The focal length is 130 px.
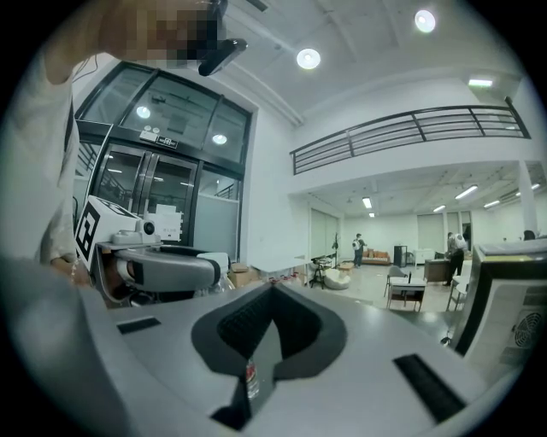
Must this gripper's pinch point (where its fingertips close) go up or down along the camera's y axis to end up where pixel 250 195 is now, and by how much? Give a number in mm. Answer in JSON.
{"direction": "up", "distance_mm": 547}

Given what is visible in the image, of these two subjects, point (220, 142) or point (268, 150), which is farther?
point (268, 150)

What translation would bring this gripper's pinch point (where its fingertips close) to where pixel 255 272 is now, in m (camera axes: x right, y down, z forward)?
(-0.333, 0.825, 1.933)

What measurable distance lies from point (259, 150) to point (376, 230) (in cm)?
656.2

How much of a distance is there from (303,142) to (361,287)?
4.580 meters

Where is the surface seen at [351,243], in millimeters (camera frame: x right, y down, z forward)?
(3937, 1234, 6119)

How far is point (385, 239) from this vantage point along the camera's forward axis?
5.247 meters

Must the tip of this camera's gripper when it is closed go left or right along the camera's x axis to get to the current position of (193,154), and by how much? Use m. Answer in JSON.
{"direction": "left", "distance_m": 1.427}

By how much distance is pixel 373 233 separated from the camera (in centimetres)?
565.9

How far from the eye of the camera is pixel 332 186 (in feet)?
8.598

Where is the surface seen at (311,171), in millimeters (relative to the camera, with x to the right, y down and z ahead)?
(821, -1128, 2844)

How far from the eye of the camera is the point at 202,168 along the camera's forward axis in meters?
2.136

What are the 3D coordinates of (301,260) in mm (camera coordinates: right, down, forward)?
(526, 860, 2622)

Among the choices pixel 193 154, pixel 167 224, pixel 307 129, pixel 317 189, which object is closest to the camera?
pixel 167 224

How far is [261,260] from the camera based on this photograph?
2.563m

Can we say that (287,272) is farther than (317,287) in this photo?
No

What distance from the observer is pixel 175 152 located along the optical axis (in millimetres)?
1635

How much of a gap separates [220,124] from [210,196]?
1.682 m

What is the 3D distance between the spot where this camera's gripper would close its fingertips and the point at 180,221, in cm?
225.5

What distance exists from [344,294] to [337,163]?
10.576 ft

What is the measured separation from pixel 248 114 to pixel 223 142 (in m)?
1.330

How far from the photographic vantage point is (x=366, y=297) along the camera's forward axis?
2.519 m

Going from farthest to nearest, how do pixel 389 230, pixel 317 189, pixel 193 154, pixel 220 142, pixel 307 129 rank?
pixel 389 230 > pixel 307 129 > pixel 317 189 > pixel 220 142 > pixel 193 154

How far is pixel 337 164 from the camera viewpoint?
2.419m

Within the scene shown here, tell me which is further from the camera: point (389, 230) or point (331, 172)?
point (389, 230)

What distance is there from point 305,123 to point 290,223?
3107mm

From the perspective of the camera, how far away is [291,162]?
3534mm
